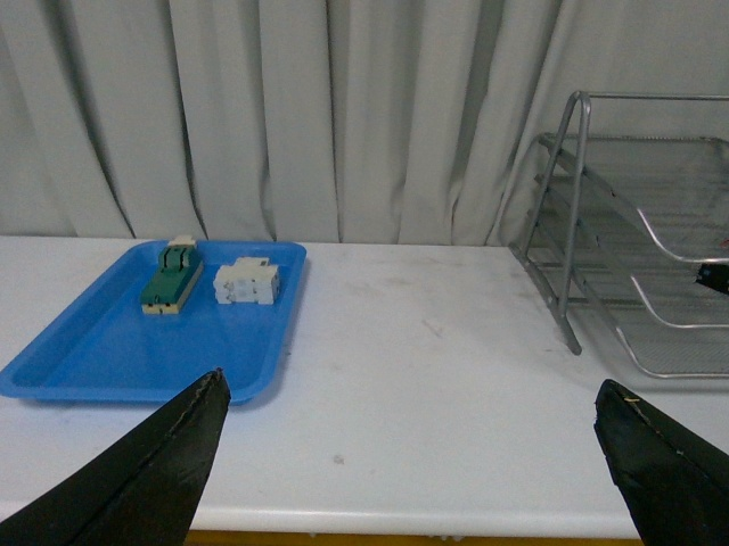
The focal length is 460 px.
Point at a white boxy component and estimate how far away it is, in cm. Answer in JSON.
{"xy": [247, 281], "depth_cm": 58.9}
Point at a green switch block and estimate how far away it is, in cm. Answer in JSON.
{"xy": [172, 279], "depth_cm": 60.2}
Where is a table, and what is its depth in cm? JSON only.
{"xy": [433, 377], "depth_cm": 48.4}
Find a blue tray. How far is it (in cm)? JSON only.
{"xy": [115, 354], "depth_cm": 50.9}
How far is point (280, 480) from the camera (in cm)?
37.4
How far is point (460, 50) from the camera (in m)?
0.569
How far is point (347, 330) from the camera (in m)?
0.551
